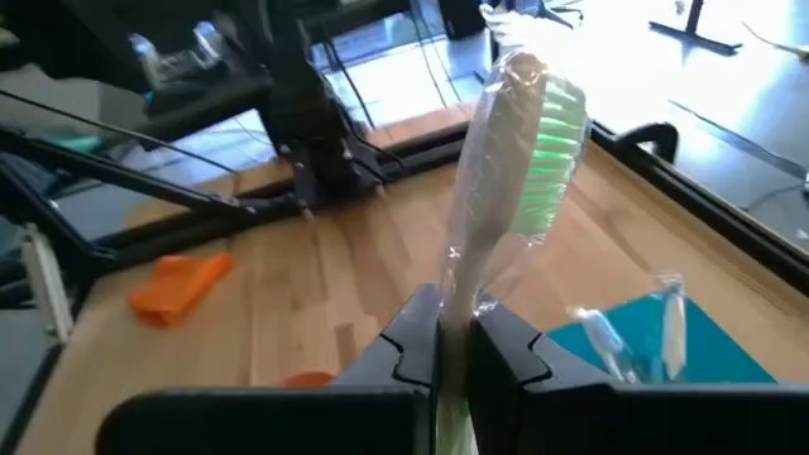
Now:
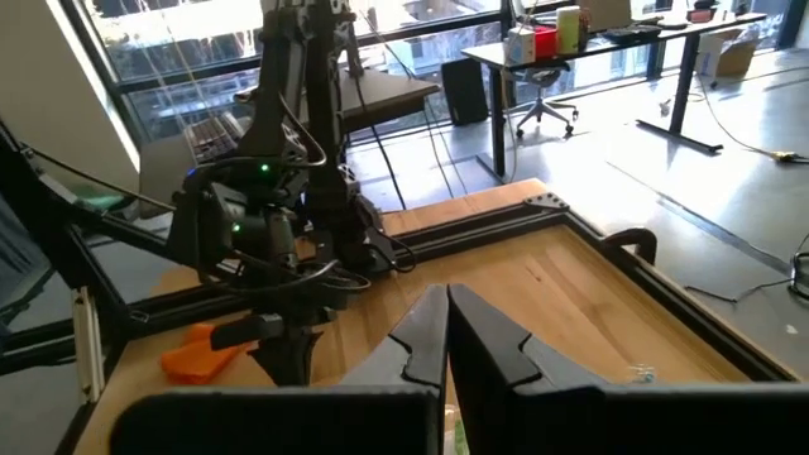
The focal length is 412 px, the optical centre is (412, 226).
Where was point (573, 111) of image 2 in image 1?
[578, 16]
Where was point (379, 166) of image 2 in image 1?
[371, 87]
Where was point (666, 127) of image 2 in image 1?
[682, 27]
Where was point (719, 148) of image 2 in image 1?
[738, 47]
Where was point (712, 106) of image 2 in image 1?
[733, 3]
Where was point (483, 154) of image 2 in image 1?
[481, 69]
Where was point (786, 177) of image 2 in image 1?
[807, 75]
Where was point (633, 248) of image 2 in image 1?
[650, 145]
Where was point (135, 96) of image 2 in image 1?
hidden
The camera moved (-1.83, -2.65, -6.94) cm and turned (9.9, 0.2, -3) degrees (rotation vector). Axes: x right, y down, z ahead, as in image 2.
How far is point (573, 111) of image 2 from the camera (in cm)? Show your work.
Match in image 1: (578, 16)
Lens distortion: small
With the camera's turn undone = (578, 16) rotated by (-9.9, -0.2, 3) degrees = (574, 107)
Parallax in y = 107 - 111 = -4 px, too small to triangulate
Estimated depth ≈ 354.7 cm
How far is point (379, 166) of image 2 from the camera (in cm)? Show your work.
Match in image 1: (371, 87)
Lens distortion: small
With the camera's turn undone = (371, 87) rotated by (-9.9, -0.2, 3) degrees = (376, 161)
Parallax in y = 161 - 166 = -5 px, too small to triangulate
Estimated depth ≈ 324.1 cm
